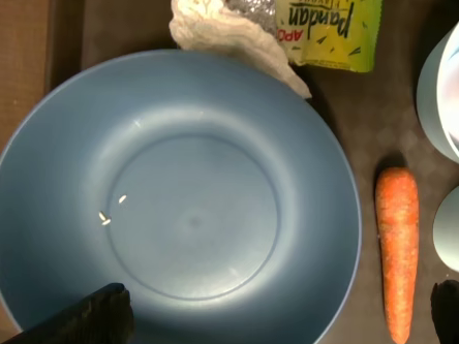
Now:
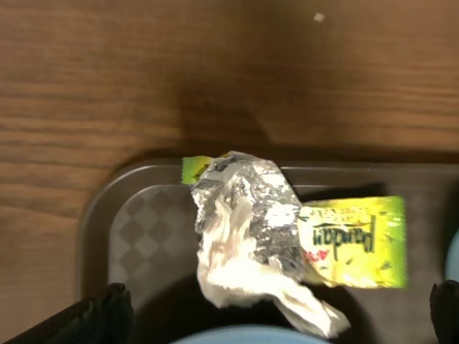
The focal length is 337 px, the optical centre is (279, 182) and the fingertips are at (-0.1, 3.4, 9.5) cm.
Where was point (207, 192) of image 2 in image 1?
out of view
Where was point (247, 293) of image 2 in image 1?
[219, 30]
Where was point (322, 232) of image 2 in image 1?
[298, 12]
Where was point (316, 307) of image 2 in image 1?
[281, 55]
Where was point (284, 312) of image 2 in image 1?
[252, 56]
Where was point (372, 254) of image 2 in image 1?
[345, 39]
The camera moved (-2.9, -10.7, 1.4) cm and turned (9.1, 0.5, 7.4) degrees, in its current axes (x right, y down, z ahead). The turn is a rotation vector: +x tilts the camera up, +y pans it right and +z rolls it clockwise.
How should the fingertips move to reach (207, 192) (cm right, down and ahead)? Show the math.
Same point in image 1: out of view, so can't triangulate
Depth ≈ 17.5 cm
Right of the camera = (x − centre x) × depth / focal length = (207 − 279) × 17.5 / 337 = -3.7 cm
Down from the camera = (y − centre y) × depth / focal length = (192 − 182) × 17.5 / 337 = 0.5 cm
From the fingertips = (right, down, depth) − fingertips = (-3.7, 0.5, 17.5) − (-0.1, 3.4, 9.5) = (-3.6, -2.9, 8.0) cm
Between the fingers? no
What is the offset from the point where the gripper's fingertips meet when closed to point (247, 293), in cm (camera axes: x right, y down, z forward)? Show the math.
Same point in image 1: (219, 30)
Lens distortion: small
Without the rotation = (219, 30) rotated by (-9.1, -0.5, -7.4) degrees = (205, 99)
Shift in y = 99 − 293 = -194 px
Pixels from centre = 99 − 182 = -83 px
Depth = (focal length × move down − pixels from centre × move ahead) / shift = (337 × (-10.7) − (-83) × 1.4) / (-194) = (-3605.9 − (-116.2)) / (-194) = -3489.7 / (-194) = 18.0 cm
Right of the camera = (x − centre x) × depth / focal length = (247 − 279) × 18.0 / 337 = -1.7 cm
Down from the camera = (y − centre y) × depth / focal length = (293 − 182) × 18.0 / 337 = 5.9 cm
From the fingertips = (right, down, depth) − fingertips = (-1.7, 5.9, 18.0) − (-0.1, 3.4, 9.5) = (-1.6, 2.5, 8.5) cm
Between the fingers? no
